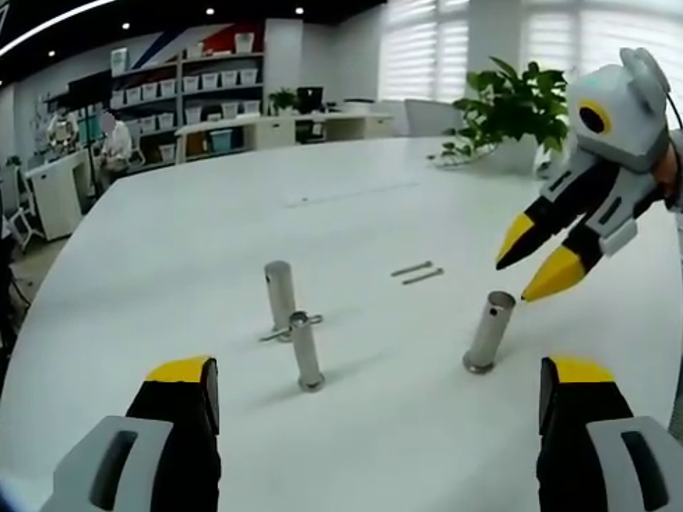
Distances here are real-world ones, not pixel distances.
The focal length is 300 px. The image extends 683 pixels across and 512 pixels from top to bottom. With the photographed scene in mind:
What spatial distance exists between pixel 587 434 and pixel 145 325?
316 millimetres

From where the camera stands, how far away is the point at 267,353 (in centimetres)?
22.0

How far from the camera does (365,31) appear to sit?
153.19 inches

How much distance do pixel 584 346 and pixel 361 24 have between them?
18.030ft

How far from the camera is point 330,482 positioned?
0.433 feet

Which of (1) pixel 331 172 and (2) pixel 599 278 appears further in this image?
(1) pixel 331 172

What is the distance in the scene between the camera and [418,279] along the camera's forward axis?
304 millimetres

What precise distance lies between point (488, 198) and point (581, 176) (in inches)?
15.55

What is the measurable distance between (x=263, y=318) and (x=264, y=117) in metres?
2.902

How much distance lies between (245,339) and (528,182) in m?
0.786

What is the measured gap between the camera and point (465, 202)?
50.9 cm

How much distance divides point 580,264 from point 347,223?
32.3cm

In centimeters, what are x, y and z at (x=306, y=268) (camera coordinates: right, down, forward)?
(-3.9, 1.4, 32.8)

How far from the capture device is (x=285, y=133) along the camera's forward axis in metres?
2.670

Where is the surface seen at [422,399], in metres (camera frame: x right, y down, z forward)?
(0.052, 0.099, 0.180)

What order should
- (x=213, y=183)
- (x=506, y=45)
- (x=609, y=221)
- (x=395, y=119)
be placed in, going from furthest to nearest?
1. (x=395, y=119)
2. (x=506, y=45)
3. (x=213, y=183)
4. (x=609, y=221)

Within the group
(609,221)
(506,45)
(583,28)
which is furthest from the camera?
(506,45)

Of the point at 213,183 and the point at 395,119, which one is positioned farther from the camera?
the point at 395,119

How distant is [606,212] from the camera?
5.46 inches

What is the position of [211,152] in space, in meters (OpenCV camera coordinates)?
(-2.133, -1.609, 4.252)

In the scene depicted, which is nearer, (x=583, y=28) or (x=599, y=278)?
(x=599, y=278)

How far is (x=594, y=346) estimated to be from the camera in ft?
0.621

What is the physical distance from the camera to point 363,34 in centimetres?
393.3
